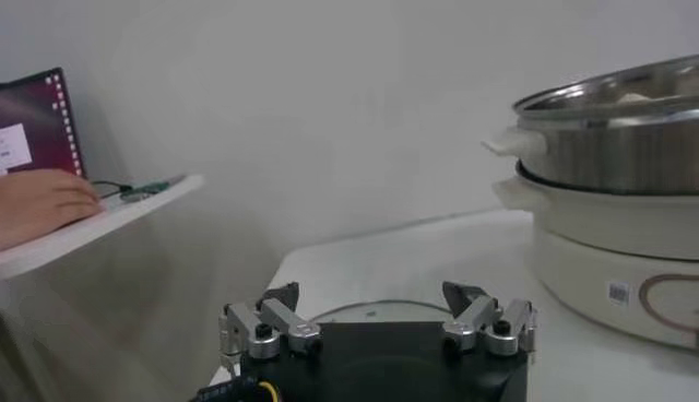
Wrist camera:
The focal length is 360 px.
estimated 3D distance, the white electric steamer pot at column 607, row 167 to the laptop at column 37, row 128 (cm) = 94.6
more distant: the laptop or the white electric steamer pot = laptop
